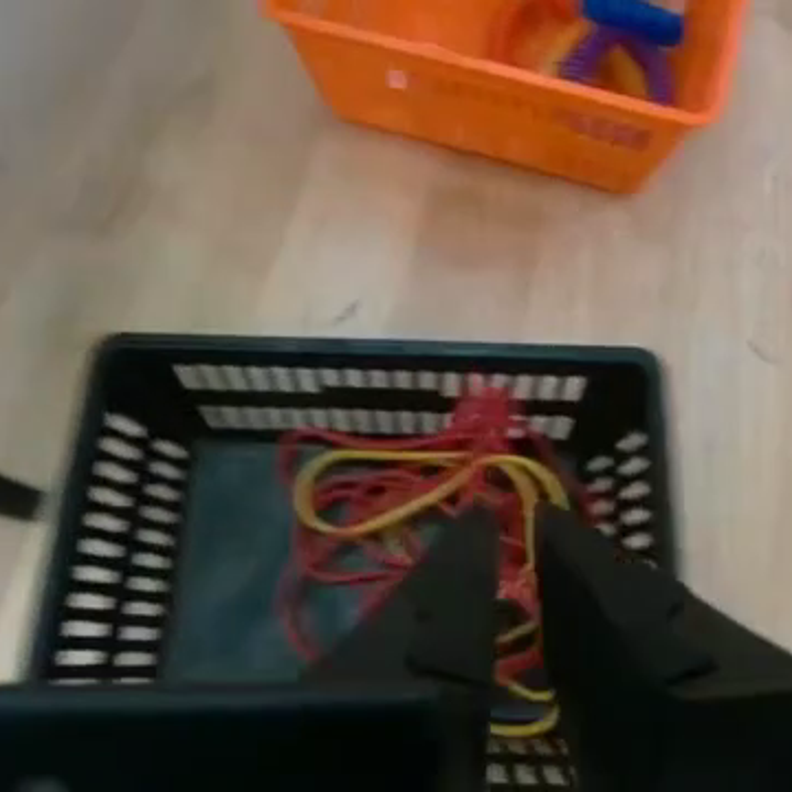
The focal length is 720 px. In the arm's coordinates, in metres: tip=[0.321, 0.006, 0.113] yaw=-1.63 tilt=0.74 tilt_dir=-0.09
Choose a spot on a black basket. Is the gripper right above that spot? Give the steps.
Black basket: pixel (130, 522)
Spot straight below the gripper: (470, 614)
Gap right in the image ≈ -0.096 m
Gap up in the image ≈ 0.022 m
Image right, in the arm's axes = (cos(yaw), sin(yaw)) = (cos(-1.63), sin(-1.63)) = (-0.059, -0.998)
Image up, in the arm's axes = (-sin(yaw), cos(yaw)) = (0.998, -0.059)
Move = gap right · image right + gap up · image up = -0.096 · (-0.059, -0.998) + 0.022 · (0.998, -0.059) = (0.028, 0.095) m
New position = tip + move = (0.321, 0.006) + (0.028, 0.095) = (0.349, 0.101) m
Distance to move = √(0.028² + 0.095²) = 0.099 m
Lined up (within 0.02 m)? 0.099 ≥ 0.02, so no
